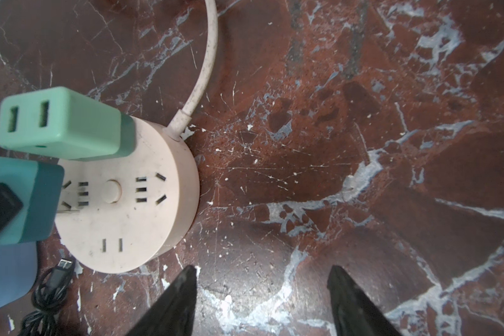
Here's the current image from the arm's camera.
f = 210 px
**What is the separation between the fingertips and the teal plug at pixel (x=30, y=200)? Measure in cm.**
around 12.5 centimeters

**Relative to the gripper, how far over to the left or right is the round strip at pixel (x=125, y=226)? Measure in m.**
left by 0.088 meters

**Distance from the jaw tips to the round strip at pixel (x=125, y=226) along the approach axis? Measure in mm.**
around 43 millimeters

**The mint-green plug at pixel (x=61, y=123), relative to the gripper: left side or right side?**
left

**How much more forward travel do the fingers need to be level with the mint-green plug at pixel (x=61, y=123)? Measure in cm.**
around 3.2 centimeters

